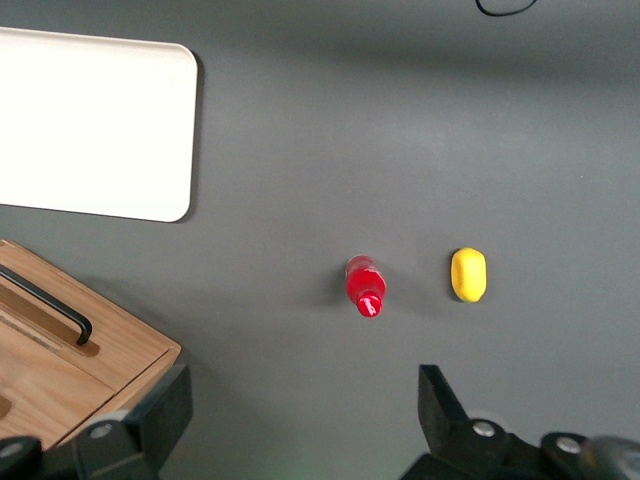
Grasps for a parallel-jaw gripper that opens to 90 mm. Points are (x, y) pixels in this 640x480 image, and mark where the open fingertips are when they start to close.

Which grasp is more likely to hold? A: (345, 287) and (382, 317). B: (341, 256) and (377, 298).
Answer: A

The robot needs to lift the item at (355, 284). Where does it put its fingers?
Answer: [[345, 284], [392, 303]]

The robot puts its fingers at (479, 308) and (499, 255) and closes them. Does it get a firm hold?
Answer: No

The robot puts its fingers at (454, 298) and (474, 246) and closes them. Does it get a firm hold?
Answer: Yes

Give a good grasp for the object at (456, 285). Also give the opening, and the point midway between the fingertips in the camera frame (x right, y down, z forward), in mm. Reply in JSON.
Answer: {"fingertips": [[451, 296], [480, 249]], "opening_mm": 85, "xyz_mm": [220, 51, 598]}

